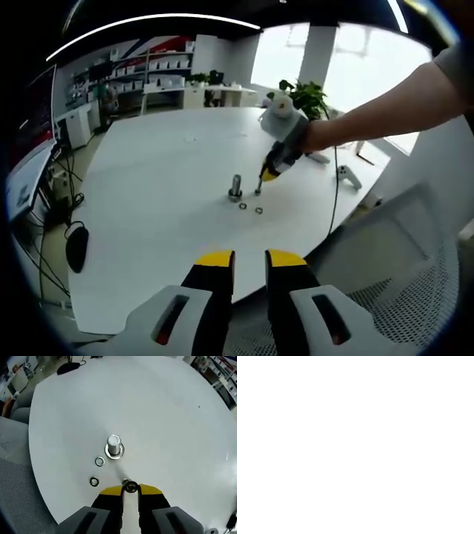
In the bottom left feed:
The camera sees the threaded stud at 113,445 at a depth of 12.4 cm.
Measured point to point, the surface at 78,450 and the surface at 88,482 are 6.8 cm apart.
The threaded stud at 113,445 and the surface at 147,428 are 11.8 cm apart.
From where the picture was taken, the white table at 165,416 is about 22.2 cm away.
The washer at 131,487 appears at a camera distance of 11.6 cm.
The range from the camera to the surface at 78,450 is 18.6 cm.
